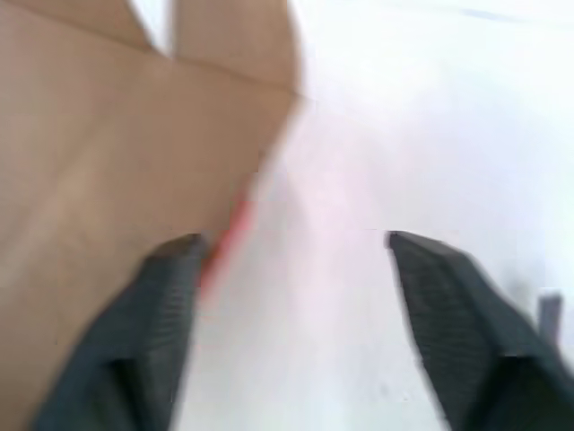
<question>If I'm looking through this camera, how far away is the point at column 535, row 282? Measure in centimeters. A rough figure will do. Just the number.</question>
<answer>17</answer>
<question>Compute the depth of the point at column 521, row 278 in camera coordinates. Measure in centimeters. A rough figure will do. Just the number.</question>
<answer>17</answer>
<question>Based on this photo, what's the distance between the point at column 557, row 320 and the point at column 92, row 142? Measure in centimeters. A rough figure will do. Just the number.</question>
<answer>24</answer>
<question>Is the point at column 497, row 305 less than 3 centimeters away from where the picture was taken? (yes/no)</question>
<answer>no</answer>
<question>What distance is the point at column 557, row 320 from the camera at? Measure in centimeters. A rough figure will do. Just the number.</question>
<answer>16</answer>
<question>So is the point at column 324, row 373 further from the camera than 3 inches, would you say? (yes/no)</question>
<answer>yes</answer>
